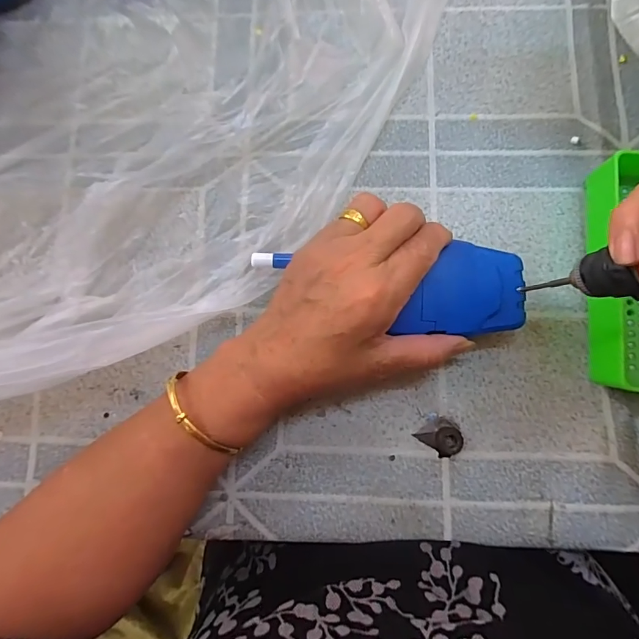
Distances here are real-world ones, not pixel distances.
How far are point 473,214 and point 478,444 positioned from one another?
0.153 m

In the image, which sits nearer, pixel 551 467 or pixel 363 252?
pixel 363 252

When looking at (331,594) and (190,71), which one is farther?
(190,71)

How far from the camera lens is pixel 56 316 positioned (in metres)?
0.239

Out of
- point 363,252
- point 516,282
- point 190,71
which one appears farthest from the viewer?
point 190,71

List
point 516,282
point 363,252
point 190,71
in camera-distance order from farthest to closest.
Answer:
point 190,71 → point 516,282 → point 363,252

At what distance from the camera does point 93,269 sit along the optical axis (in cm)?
26.6

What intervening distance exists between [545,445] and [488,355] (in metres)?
0.064

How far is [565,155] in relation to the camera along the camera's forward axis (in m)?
0.282

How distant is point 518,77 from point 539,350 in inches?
7.82

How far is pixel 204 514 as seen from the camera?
26.5cm

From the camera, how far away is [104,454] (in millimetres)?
229

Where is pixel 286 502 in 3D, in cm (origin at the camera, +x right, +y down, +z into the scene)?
(-2.2, 11.4, 26.7)

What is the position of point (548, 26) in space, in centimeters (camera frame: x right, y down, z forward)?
(17.1, -21.9, 28.4)

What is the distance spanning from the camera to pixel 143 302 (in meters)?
0.265

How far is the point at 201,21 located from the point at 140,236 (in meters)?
0.171

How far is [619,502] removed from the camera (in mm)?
264

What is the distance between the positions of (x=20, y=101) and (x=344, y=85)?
0.244 m

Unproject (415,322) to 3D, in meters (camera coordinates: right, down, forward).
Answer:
(0.057, 0.000, 0.243)

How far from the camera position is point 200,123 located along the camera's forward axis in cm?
26.2

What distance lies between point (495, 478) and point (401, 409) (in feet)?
0.226

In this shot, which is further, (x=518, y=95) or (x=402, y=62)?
(x=518, y=95)

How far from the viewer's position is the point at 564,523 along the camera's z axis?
26.4 cm
